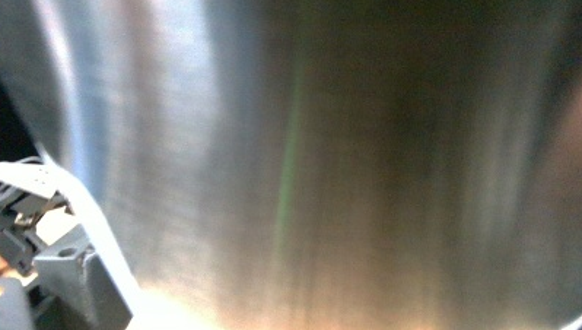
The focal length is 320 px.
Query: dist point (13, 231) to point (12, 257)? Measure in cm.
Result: 2.8 centimetres
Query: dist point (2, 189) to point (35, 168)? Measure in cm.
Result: 3.5 centimetres
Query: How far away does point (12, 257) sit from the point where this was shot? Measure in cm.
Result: 33.4 centimetres
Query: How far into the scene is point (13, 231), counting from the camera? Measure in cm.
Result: 33.5 centimetres
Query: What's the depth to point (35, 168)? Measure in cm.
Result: 34.8 centimetres
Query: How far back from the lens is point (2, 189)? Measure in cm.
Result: 32.5 centimetres
